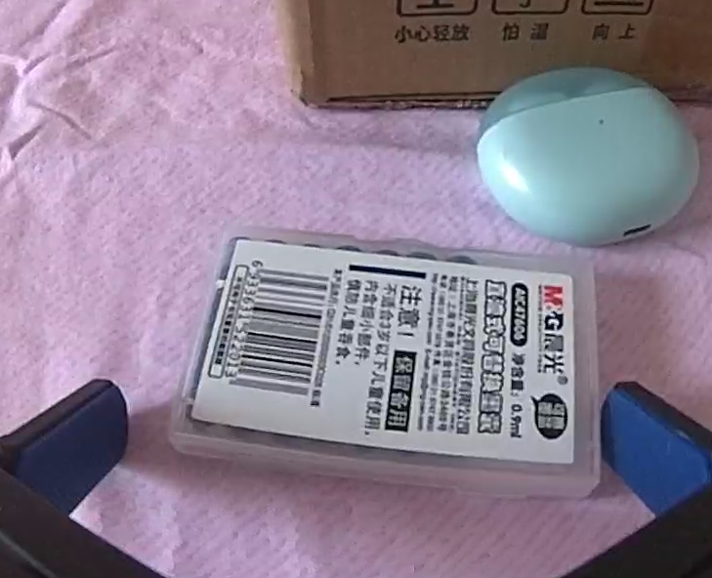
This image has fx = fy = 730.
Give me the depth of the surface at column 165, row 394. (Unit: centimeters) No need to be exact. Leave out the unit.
16

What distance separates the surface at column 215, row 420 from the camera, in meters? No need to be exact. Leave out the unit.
0.14

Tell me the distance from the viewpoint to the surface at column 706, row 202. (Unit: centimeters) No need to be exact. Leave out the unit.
18

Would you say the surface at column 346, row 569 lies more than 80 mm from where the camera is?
yes

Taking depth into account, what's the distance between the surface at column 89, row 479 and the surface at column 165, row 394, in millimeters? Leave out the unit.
34

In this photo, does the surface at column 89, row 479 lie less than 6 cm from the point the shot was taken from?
no

